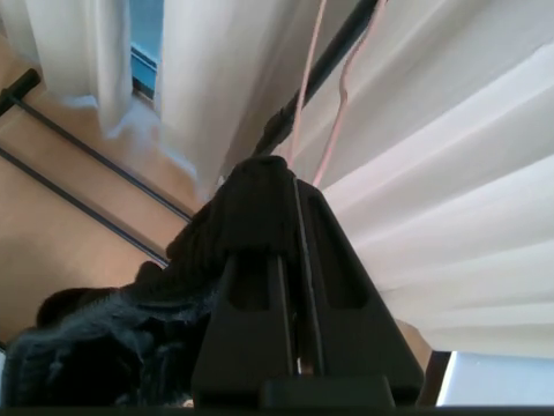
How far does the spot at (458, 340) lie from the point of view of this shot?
roughly 131.6 cm
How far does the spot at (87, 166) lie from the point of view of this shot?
roughly 120.2 cm
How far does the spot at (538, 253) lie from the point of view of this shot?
roughly 79.1 cm
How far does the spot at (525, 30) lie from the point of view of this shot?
roughly 47.9 cm
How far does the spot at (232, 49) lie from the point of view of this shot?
roughly 76.7 cm
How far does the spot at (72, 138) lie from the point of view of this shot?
roughly 120.2 cm
